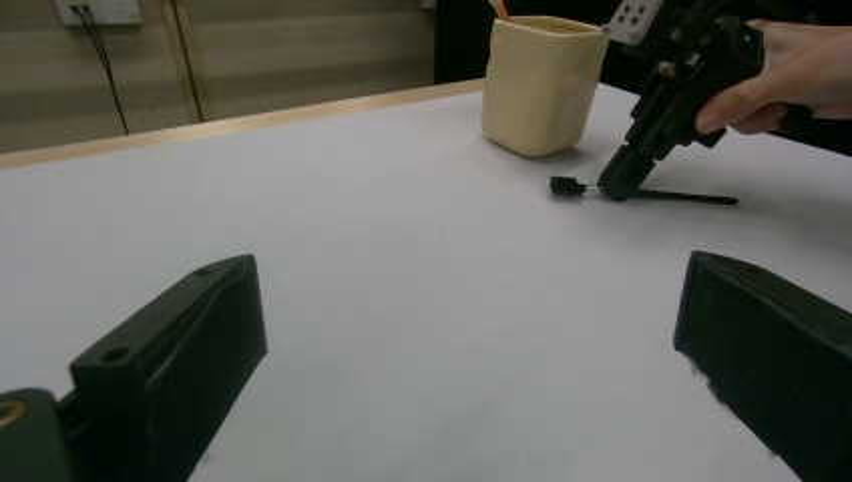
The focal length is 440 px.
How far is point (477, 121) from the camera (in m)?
0.48
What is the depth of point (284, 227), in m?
0.30
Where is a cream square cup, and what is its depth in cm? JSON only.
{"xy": [549, 49], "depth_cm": 35.1}
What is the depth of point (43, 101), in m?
1.13
